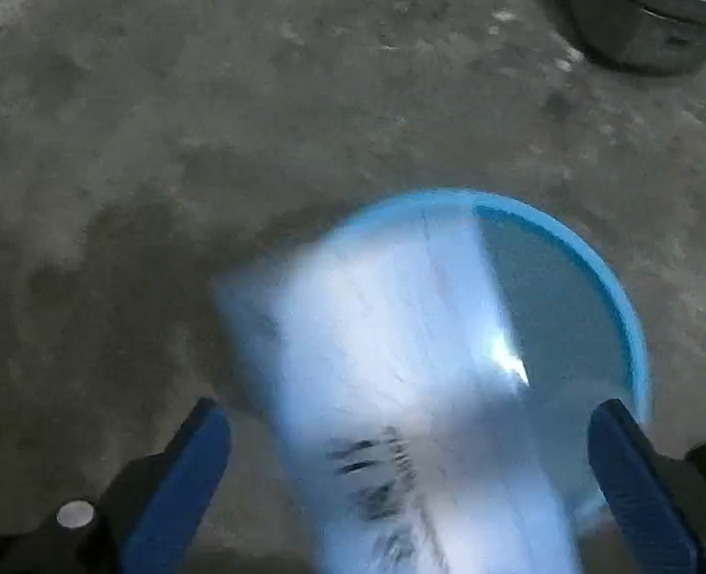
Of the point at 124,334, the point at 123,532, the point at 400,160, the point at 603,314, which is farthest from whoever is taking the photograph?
the point at 400,160

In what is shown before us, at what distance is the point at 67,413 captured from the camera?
1.715 feet

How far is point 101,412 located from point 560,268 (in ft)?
1.579

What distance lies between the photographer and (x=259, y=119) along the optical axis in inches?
25.53

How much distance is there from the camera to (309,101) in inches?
25.92

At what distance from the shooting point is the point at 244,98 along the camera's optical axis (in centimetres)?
66.0

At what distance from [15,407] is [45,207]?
0.258 meters

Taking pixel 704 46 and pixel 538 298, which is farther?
pixel 704 46

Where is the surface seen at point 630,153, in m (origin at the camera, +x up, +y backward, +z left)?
(0.186, -0.646, -0.382)

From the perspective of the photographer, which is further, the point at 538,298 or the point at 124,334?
the point at 124,334

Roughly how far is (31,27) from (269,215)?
0.619 m

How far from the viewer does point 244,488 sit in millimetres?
500

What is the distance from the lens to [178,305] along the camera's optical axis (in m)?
0.566

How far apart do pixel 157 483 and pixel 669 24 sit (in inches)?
30.70

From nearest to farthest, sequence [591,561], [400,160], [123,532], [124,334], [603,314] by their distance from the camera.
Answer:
1. [123,532]
2. [603,314]
3. [591,561]
4. [124,334]
5. [400,160]

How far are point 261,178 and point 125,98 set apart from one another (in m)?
0.255

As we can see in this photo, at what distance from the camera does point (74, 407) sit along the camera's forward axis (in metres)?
0.526

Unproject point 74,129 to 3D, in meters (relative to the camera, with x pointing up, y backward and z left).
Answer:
(0.217, -0.648, 0.397)

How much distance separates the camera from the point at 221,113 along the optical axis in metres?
0.652

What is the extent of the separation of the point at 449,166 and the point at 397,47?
0.686 feet

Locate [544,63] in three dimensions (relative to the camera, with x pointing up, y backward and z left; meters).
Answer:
(0.331, -0.693, -0.276)

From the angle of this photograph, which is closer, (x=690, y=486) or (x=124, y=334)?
(x=690, y=486)

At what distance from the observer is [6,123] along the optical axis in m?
0.656
